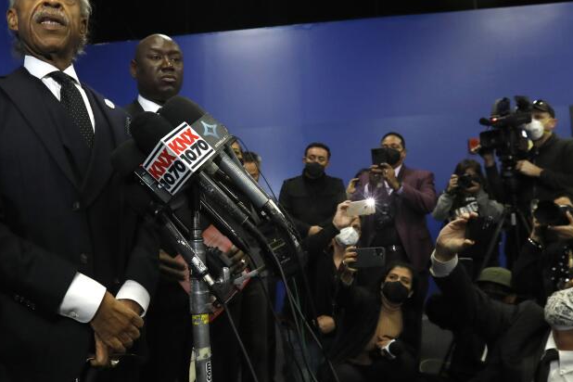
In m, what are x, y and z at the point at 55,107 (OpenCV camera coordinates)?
(-0.52, -0.19, 1.15)

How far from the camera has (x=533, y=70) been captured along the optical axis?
6028 millimetres

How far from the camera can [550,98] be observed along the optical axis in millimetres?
6011

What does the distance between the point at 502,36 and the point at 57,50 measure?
5.72 meters

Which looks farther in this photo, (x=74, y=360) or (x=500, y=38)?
(x=500, y=38)

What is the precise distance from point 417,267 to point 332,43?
2720 millimetres

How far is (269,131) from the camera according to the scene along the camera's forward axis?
19.4ft

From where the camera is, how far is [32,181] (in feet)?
3.50

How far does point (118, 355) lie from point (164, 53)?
1138 millimetres

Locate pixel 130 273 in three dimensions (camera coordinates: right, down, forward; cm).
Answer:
(-35, 18, 115)

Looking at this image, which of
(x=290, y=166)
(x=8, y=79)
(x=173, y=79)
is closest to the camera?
(x=8, y=79)

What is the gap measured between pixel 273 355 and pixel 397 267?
3.17ft

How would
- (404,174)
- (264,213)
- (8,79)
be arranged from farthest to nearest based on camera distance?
(404,174) > (8,79) > (264,213)

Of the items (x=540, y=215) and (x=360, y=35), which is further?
(x=360, y=35)

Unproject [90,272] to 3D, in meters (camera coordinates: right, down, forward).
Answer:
(-0.42, 0.17, 1.09)

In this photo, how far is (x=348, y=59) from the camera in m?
6.03

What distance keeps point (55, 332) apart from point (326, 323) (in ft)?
8.66

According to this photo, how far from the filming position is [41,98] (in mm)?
1141

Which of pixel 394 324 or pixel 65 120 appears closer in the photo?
pixel 65 120

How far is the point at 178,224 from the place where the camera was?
948mm

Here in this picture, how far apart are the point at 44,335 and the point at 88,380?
0.42 feet

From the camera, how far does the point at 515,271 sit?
3238 millimetres

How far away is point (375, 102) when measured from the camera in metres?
6.00
